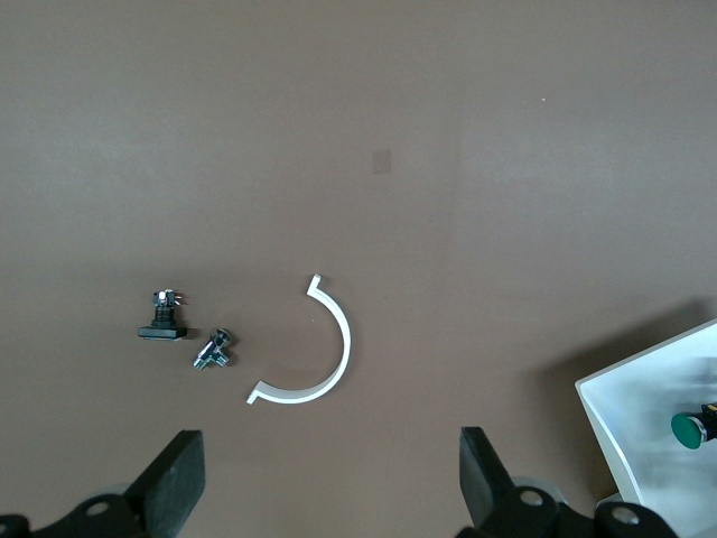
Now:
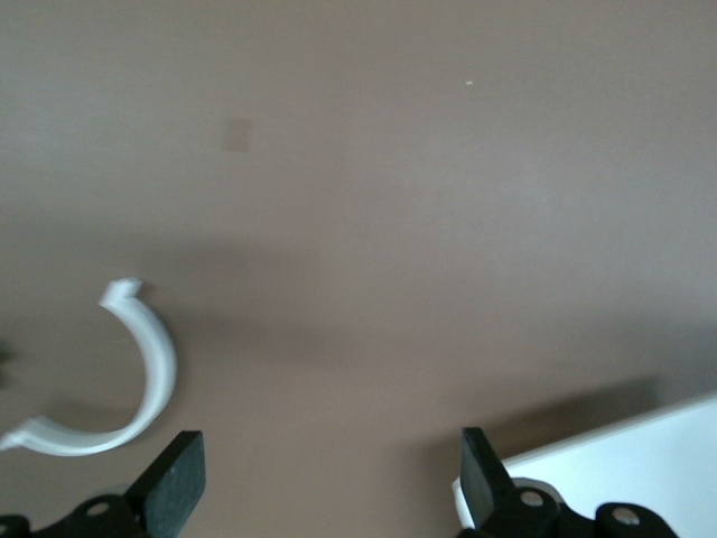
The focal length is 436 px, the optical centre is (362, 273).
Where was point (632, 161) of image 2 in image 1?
[674, 136]
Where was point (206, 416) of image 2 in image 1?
[379, 367]
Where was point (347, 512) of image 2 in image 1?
[488, 427]
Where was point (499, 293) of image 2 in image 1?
[583, 248]
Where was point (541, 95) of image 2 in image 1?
[598, 99]
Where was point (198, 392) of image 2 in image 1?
[371, 350]
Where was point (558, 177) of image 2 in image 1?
[618, 157]
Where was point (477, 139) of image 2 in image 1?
[555, 138]
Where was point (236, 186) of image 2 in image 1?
[385, 198]
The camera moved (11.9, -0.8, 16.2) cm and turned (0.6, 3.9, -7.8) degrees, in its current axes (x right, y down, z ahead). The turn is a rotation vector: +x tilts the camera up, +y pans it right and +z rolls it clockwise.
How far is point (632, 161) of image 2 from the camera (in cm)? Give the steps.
Match in image 1: (674, 136)
Lens distortion: small
Corrected for the turn = (674, 136) rotated by (-0.6, -3.9, 7.8) degrees = (645, 187)
Shift in y = 187 − 161 = 26 px
Pixels from centre = 187 − 273 = -86 px
Depth = (focal length × move down − pixels from centre × move ahead) / shift = (436 × (-0.8) − (-86) × 16.2) / 26 = (-348.8 − (-1393.2)) / 26 = 1044.4 / 26 = 40.2 cm
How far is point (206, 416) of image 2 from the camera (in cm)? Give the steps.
Match in image 1: (379, 367)
Lens distortion: small
Corrected for the turn = (379, 367) rotated by (-0.6, -3.9, 7.8) degrees = (336, 371)
Shift in x = 336 − 206 = 130 px
Pixels from centre = 336 − 362 = -26 px
Depth = (focal length × move right − pixels from centre × move ahead) / shift = (436 × 11.9 − (-26) × 16.2) / 130 = (5188.4 − (-421.2)) / 130 = 5609.6 / 130 = 43.2 cm
